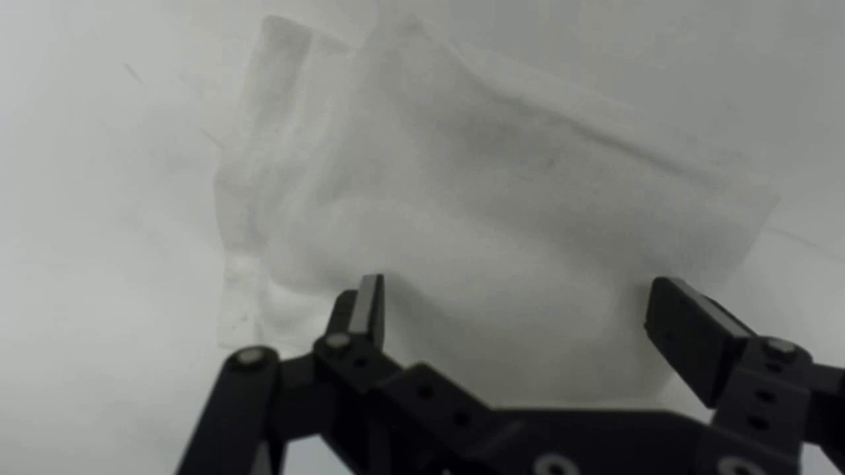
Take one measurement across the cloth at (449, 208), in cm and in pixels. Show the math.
Real size ≈ 20.0 cm
Endpoints: (224, 159), (731, 270)
Size in pixels = √((731 - 224)² + (270 - 159)²) = 519 px
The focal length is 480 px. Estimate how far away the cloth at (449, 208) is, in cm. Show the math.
Distance from the camera = focal length × real size / size in pixels = 480 × 20.0 / 519 = 18.5 cm
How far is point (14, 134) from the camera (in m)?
0.202
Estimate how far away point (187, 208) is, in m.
0.205
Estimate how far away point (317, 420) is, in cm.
11.4
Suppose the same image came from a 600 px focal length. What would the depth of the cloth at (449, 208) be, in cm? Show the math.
Distance from the camera = focal length × real size / size in pixels = 600 × 20.0 / 519 = 23.1 cm
